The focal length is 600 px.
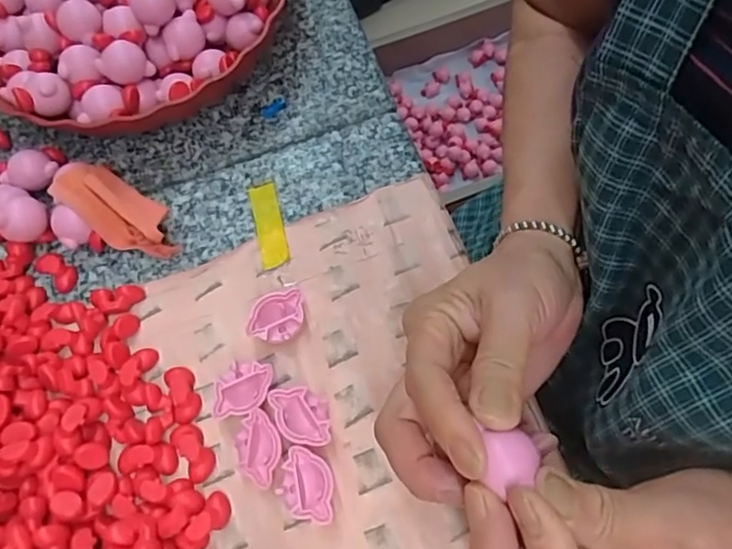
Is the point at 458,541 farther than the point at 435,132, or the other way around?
the point at 435,132

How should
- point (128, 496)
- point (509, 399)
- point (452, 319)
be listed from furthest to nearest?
point (128, 496) → point (452, 319) → point (509, 399)

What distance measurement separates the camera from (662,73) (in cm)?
22.9

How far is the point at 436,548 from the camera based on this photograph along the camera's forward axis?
0.308 meters

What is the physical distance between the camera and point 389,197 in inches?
15.00

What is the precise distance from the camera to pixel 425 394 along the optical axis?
255 millimetres

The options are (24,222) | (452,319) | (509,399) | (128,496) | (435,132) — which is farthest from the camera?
(435,132)

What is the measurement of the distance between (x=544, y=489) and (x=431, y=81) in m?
1.205

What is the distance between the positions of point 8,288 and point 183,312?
0.115 metres

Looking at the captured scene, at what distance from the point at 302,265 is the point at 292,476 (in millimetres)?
120

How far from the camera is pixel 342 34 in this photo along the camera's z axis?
0.447m

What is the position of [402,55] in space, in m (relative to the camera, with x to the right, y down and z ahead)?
(0.081, -0.487, 1.282)

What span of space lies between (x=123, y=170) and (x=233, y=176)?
0.087 meters

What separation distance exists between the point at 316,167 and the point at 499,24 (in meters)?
1.094

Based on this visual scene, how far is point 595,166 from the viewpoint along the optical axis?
0.273 m

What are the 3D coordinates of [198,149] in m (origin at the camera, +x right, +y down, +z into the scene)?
(-0.121, -0.091, 0.421)

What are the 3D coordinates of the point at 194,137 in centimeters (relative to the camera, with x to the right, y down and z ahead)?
(-12.6, -10.1, 42.6)

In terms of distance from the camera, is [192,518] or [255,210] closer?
[192,518]

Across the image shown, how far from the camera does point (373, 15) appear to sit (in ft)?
4.606

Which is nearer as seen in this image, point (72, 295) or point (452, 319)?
point (452, 319)

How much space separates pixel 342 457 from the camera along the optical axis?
1.063ft

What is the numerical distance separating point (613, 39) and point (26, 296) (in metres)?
0.358

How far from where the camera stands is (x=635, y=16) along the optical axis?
0.231 m
